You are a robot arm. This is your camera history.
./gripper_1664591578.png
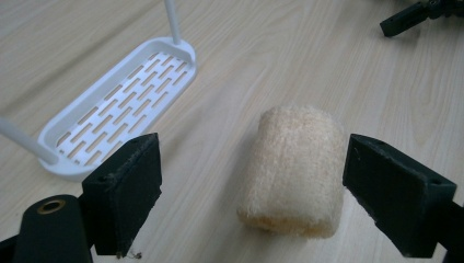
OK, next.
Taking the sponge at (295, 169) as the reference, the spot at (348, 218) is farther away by 44 mm.
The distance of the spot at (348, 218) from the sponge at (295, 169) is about 81 mm.
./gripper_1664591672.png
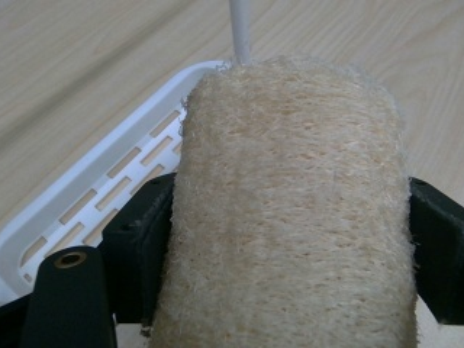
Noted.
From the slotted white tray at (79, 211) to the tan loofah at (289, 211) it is 143 mm.
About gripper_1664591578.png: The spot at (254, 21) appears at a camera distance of 295 mm.
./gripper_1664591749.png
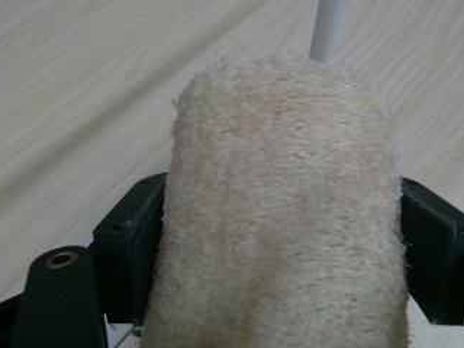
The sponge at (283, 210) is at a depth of 52 mm.
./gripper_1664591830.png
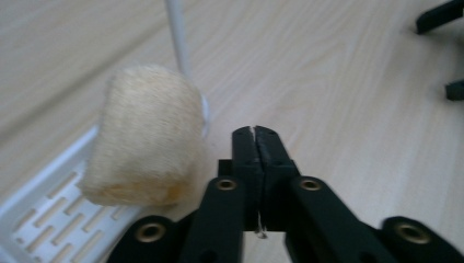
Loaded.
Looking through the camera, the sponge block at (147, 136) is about 132 mm away.
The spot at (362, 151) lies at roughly 197 mm from the camera.
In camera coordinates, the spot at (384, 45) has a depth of 263 mm.
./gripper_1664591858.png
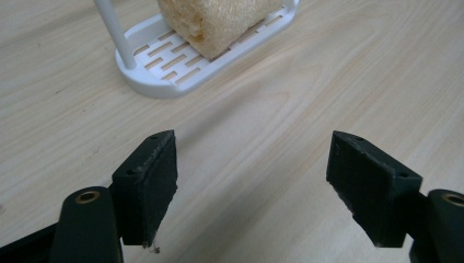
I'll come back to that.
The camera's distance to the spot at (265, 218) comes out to 136 mm.
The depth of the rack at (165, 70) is 179 mm.
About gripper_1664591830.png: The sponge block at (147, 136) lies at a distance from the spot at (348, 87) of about 192 mm.
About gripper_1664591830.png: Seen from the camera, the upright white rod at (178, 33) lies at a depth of 141 mm.
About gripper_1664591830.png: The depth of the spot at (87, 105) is 200 mm.
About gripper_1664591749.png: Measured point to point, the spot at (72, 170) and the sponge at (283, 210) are 143 mm apart.
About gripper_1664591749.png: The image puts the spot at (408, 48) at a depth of 185 mm.
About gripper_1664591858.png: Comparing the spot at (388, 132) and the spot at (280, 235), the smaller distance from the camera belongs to the spot at (280, 235).
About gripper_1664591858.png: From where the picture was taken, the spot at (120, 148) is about 151 mm away.
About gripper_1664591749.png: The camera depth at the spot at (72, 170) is 163 mm.
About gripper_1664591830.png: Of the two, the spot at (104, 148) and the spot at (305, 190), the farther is the spot at (104, 148).
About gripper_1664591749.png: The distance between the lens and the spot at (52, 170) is 164 mm.
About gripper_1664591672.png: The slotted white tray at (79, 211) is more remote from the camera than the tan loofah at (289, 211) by 113 mm.
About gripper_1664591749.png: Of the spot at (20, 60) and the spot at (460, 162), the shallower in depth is the spot at (460, 162).
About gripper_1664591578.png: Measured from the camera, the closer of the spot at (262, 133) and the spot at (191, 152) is the spot at (262, 133).
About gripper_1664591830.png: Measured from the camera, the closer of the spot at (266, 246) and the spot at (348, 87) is the spot at (266, 246).
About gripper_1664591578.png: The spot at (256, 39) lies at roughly 278 mm from the camera.
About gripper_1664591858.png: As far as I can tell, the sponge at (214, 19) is 157 mm from the camera.
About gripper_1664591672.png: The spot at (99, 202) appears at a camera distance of 167 mm.
